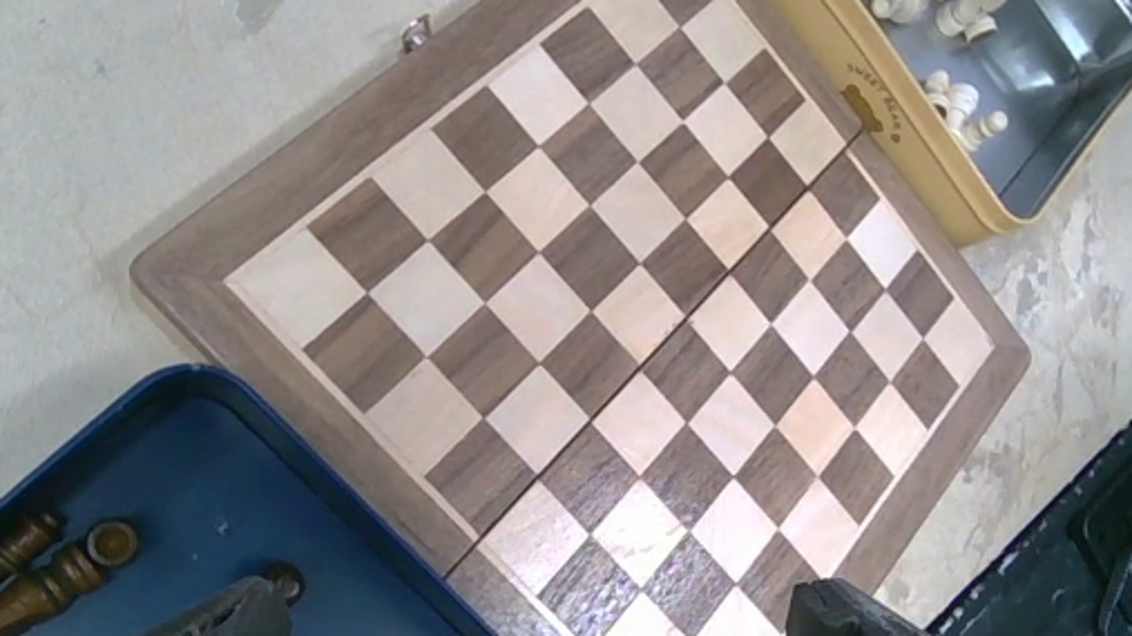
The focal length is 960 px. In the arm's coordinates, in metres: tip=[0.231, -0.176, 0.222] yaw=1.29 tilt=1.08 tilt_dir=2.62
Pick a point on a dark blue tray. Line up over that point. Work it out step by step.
Dark blue tray: at (186, 463)
Going straight down, the gripper lands at: (325, 618)
Error right in the picture ≈ -0.049 m
Error up in the picture ≈ 0.050 m
Picture right, in the arm's axes = (cos(yaw), sin(yaw)) = (cos(1.29), sin(1.29)) = (0.277, 0.961)
Picture up, in the arm's axes = (-sin(yaw), cos(yaw)) = (-0.961, 0.277)
Move = error right × picture right + error up × picture up = -0.049 × (0.277, 0.961) + 0.050 × (-0.961, 0.277) = (-0.062, -0.033) m
Target = tip + move = (0.231, -0.176) + (-0.062, -0.033) = (0.169, -0.209) m
Distance to move = √((-0.062)² + (-0.033)²) = 0.070 m
Lined up before moving (within 0.02 m)? 0.070 ≥ 0.02, so no
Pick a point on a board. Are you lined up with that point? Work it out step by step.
Board: at (568, 284)
Going straight down, the gripper lands at: (325, 618)
Error right in the picture ≈ 0.079 m
Error up in the picture ≈ 0.126 m
Picture right, in the arm's axes = (cos(yaw), sin(yaw)) = (cos(1.29), sin(1.29)) = (0.277, 0.961)
Picture up, in the arm's axes = (-sin(yaw), cos(yaw)) = (-0.961, 0.277)
Move = error right × picture right + error up × picture up = 0.079 × (0.277, 0.961) + 0.126 × (-0.961, 0.277) = (-0.099, 0.111) m
Target = tip + move = (0.231, -0.176) + (-0.099, 0.111) = (0.132, -0.065) m
Distance to move = √((-0.099)² + 0.111²) = 0.149 m
Lined up (within 0.02 m)? 0.149 ≥ 0.02, so no
